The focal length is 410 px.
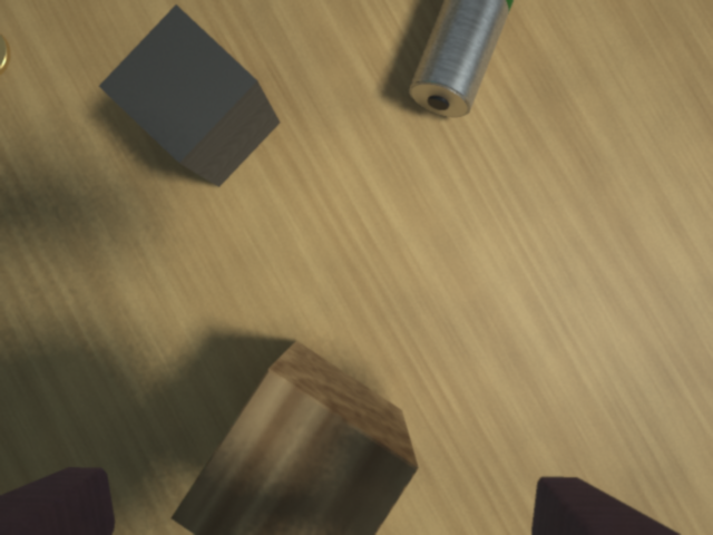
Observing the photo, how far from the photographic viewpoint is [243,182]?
0.144m

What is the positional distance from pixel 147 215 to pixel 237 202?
32 millimetres

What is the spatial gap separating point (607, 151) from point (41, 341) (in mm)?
208

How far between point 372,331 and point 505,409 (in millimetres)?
52

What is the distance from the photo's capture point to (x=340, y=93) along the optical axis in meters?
0.144

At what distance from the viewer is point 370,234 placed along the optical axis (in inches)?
5.61

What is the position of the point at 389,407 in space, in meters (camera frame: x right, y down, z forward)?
(0.011, 0.046, 0.134)

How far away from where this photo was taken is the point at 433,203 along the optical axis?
14.2 centimetres

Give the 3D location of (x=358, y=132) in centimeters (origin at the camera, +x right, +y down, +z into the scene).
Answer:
(0.1, -4.7, 14.3)

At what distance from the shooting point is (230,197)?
144mm

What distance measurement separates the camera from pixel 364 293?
0.142m

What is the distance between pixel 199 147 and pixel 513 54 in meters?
0.110

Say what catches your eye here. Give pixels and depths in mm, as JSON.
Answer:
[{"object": "cube", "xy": [303, 457], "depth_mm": 98}, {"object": "battery", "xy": [458, 55], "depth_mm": 122}]

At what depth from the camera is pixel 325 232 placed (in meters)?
0.143

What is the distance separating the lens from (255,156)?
144mm
